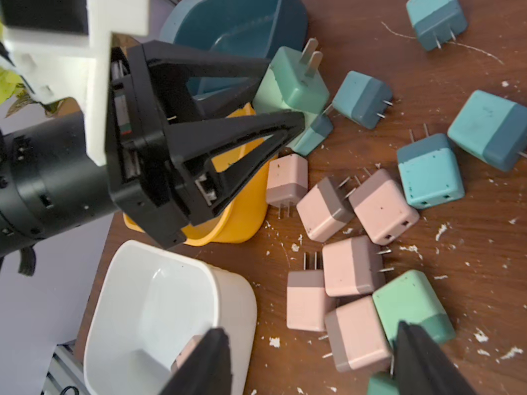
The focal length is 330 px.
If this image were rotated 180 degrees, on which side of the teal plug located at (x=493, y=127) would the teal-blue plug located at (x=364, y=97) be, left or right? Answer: Right.
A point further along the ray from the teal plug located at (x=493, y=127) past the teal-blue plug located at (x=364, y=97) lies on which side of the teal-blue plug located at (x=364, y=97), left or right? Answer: Left.
